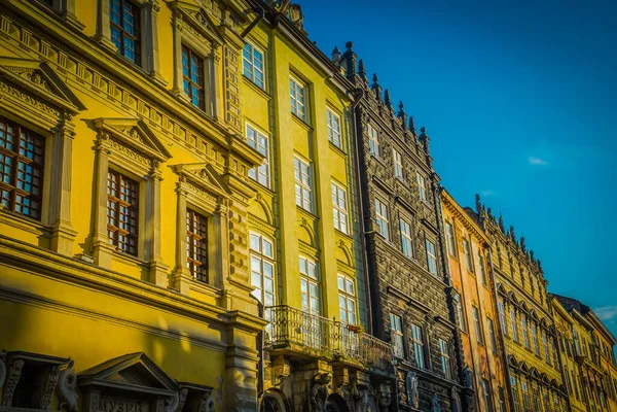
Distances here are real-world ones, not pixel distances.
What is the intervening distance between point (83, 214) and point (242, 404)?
5828mm

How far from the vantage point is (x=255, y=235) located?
2138cm

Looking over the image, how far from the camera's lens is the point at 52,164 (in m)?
14.0

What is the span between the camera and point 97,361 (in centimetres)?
1379

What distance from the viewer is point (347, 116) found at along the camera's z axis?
2997 cm

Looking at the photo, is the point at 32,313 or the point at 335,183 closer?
the point at 32,313

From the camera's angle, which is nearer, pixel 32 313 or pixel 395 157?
pixel 32 313

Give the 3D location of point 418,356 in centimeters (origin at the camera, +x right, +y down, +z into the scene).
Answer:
(425, 584, 2953)

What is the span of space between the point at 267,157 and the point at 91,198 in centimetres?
917

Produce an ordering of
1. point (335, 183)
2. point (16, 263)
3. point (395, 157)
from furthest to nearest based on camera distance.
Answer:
1. point (395, 157)
2. point (335, 183)
3. point (16, 263)

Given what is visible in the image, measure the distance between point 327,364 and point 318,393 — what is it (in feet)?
3.11

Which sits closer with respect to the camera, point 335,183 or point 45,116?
point 45,116

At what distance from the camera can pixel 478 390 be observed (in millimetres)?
35781

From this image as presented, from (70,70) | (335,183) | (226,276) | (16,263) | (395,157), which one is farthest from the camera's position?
(395,157)

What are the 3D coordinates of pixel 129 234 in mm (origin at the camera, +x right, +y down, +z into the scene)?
(-3717, 586, 15773)

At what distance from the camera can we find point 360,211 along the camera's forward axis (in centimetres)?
2834

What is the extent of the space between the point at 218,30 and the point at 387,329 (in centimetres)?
1212

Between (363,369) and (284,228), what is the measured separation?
5.00 metres

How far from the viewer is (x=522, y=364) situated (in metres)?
44.8

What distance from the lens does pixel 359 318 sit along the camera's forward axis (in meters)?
26.1

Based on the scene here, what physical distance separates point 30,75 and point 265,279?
30.5 ft

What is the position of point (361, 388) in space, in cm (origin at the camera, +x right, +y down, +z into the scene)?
(164, 566, 2361)

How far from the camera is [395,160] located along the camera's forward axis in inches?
1326
